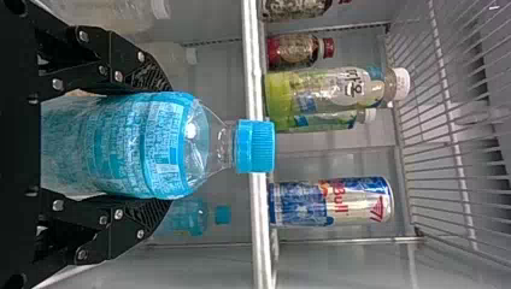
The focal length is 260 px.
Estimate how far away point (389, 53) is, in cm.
58.2
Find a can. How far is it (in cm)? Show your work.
Position in the image: (348, 201)
Edge pixels: (330, 179), (332, 225)
Span in the image = √((332 - 330)² + (225 - 179)²) = 46 px
Actual span ≈ 4.9 cm
Distance from the camera = focal length · actual span / span in the image = 260 · 4.9 / 46 = 27.7 cm
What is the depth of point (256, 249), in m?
0.237
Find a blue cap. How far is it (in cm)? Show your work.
Position in the image: (254, 131)
Edge pixels: (254, 172), (256, 120)
Span in the image = √((256 - 254)² + (172 - 120)²) = 52 px
Actual span ≈ 3.1 cm
Distance from the camera = focal length · actual span / span in the image = 260 · 3.1 / 52 = 15.5 cm
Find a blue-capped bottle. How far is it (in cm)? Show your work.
Position in the image: (139, 146)
Edge pixels: (157, 93), (157, 196)
Span in the image = 196 - 93 = 103 px
Actual span ≈ 5.7 cm
Distance from the camera = focal length · actual span / span in the image = 260 · 5.7 / 103 = 14.4 cm
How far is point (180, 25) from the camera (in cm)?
55.6
